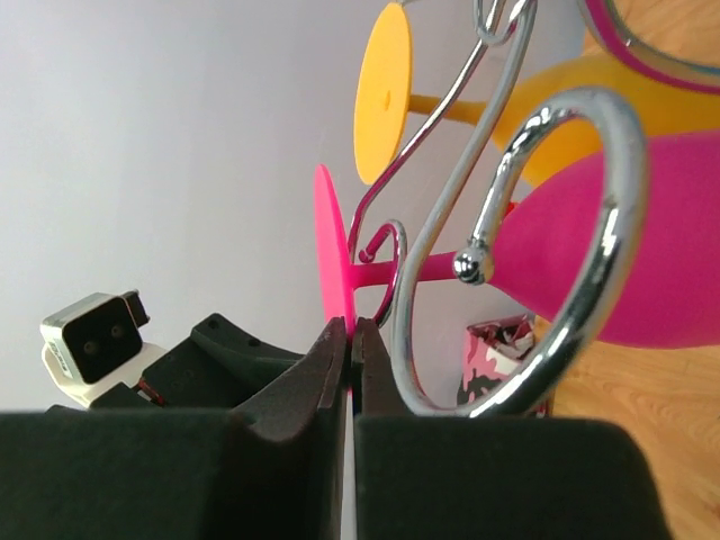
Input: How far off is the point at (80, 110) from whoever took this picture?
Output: I'd estimate 656 mm.
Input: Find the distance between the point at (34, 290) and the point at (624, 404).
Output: It's about 752 mm.
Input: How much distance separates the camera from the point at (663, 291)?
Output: 146 mm, roughly.
